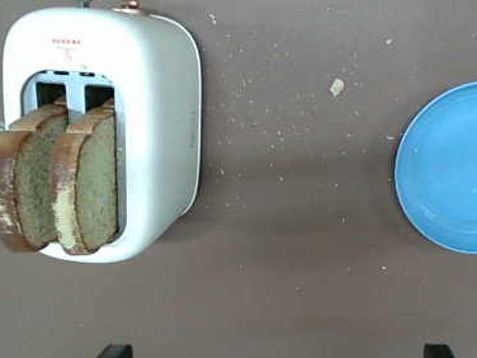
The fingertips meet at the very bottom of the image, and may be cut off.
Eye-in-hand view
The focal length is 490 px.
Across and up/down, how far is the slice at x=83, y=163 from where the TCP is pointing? Slide 15.5 cm left and 5.0 cm up.
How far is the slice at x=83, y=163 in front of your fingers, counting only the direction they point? Something like 19.5 cm.
